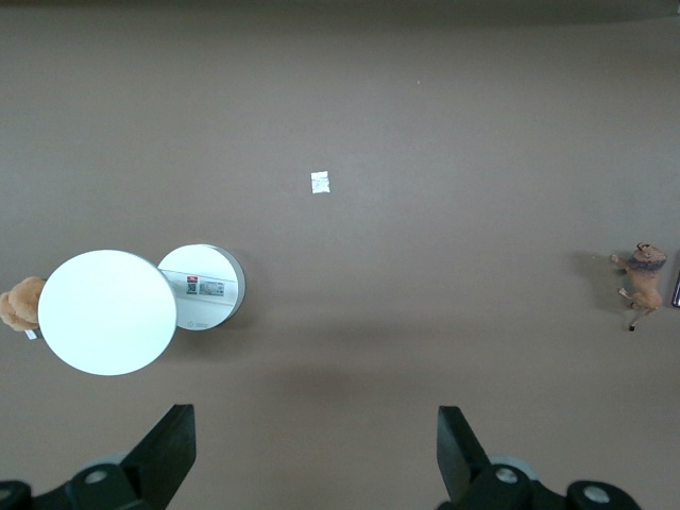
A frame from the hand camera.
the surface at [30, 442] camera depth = 23.8 inches
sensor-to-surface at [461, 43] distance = 22.4 inches
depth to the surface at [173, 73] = 22.7 inches
